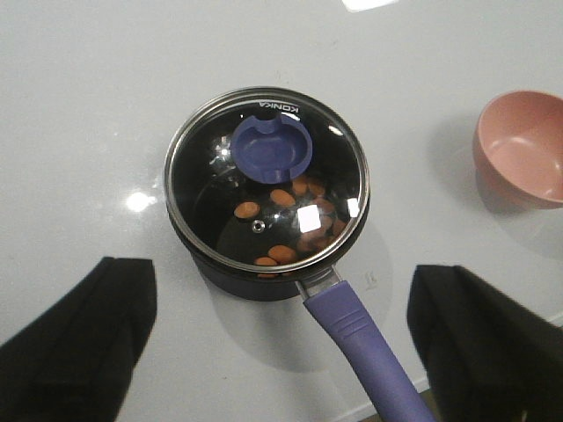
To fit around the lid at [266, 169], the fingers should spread 0.170 m.
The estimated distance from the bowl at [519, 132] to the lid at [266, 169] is 0.330 m.
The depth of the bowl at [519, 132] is 0.487 m.
